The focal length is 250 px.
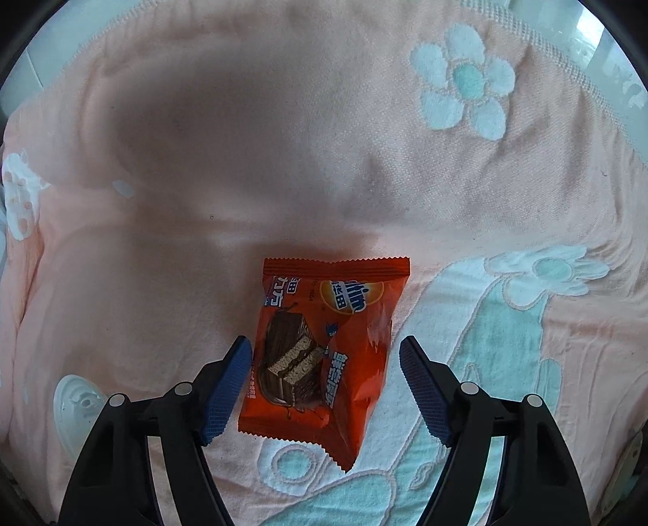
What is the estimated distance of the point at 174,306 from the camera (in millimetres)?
139

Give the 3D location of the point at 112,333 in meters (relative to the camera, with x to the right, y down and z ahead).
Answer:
(-0.152, 0.042, 0.128)

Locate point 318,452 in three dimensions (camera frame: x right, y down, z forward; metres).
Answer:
(-0.003, 0.102, 0.118)

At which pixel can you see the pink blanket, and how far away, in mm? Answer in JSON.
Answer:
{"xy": [284, 162], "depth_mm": 88}

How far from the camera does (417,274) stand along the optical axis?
155 millimetres

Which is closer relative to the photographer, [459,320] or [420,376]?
[420,376]

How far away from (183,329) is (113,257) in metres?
0.093

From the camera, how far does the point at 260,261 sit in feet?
0.483

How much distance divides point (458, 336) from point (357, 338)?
90 millimetres

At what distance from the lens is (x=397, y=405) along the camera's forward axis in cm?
13.0

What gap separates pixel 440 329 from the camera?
5.75 inches

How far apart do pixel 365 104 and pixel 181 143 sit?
7.9cm

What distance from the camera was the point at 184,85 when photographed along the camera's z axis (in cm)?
6.2

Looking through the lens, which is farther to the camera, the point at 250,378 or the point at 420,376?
the point at 250,378

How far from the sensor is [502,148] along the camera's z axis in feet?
0.202

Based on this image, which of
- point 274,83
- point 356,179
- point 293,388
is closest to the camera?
point 274,83

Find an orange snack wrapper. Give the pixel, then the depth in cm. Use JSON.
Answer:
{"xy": [324, 347], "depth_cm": 10.7}

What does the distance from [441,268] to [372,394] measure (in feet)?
0.319

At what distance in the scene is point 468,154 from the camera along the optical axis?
6.7 cm
